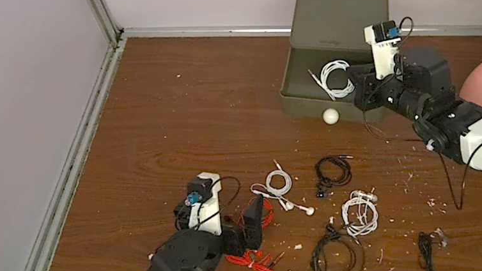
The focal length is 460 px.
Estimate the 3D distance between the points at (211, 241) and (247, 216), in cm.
6.5
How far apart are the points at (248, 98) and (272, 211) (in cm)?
30.2
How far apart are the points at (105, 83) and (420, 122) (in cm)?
85.0
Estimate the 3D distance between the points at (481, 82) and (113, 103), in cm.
85.4
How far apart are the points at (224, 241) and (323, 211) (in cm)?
25.5
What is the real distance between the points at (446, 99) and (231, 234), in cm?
38.5
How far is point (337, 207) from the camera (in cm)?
92.5
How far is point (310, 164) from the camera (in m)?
0.991
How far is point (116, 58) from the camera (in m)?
1.219
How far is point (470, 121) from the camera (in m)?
0.633
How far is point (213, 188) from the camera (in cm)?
70.2
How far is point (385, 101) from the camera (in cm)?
75.5
